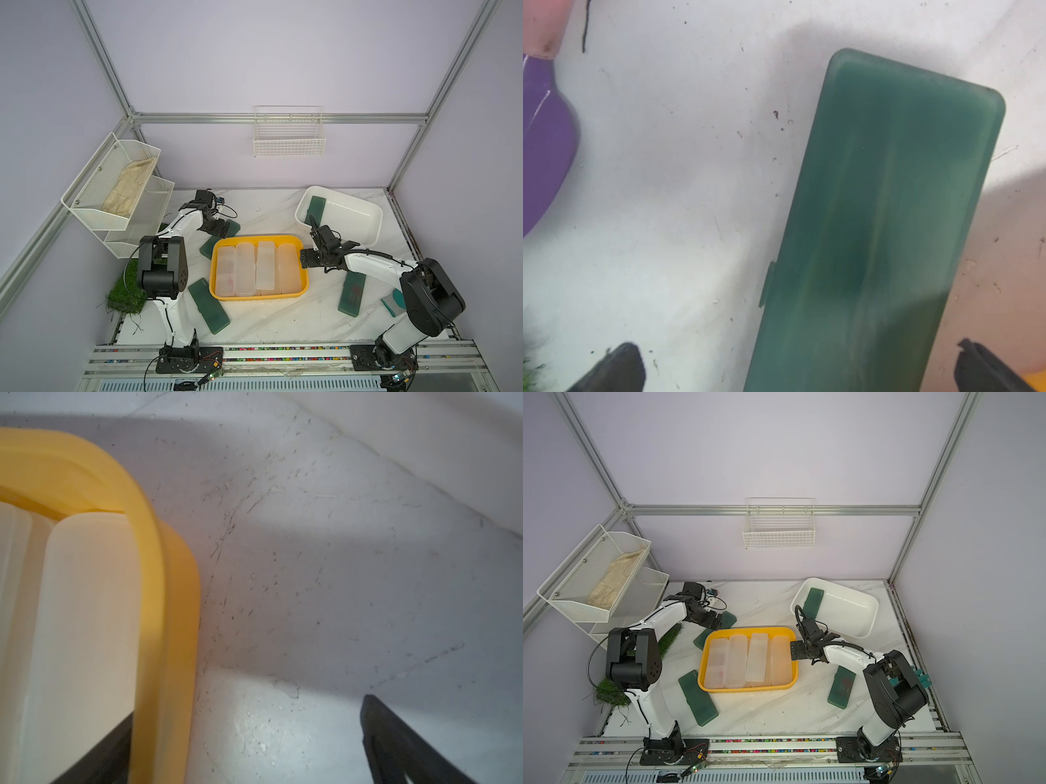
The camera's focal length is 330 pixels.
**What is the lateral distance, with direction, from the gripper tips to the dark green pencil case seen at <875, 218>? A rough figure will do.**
From here, 27 mm right.

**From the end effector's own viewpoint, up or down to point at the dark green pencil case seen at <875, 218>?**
Should be up.

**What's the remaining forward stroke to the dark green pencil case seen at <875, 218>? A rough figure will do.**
Approx. 43 mm.

